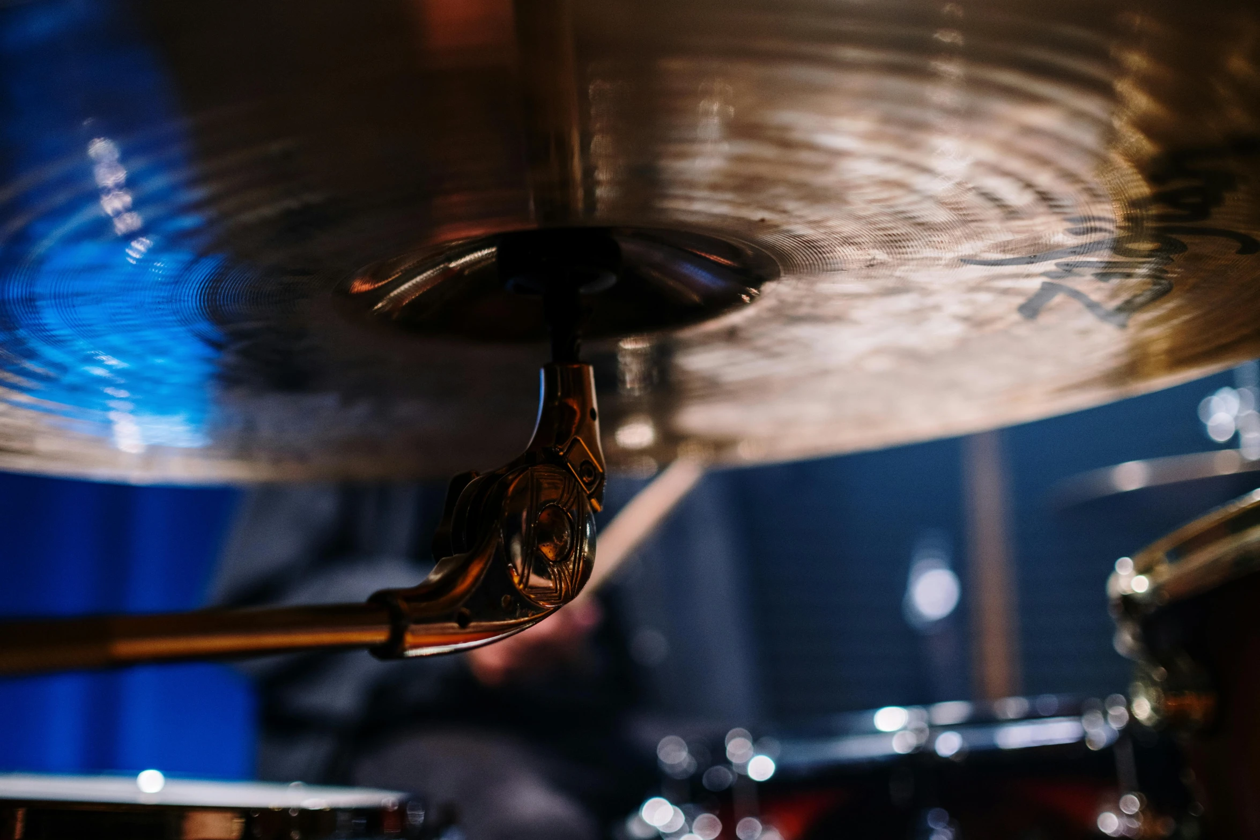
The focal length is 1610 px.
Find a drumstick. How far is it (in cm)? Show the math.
Pixel: (642, 518)
Endpoints: (575, 600), (695, 459)
Size in pixels = √((695 − 575)² + (600 − 459)²) = 185 px
Real size ≈ 20.0 cm
Distance from the camera = focal length × real size ÷ size in pixels = 1610 × 20.0 ÷ 185 = 174.1 cm
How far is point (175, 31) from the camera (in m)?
0.663
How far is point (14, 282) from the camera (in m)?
0.768
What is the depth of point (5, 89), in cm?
67.7
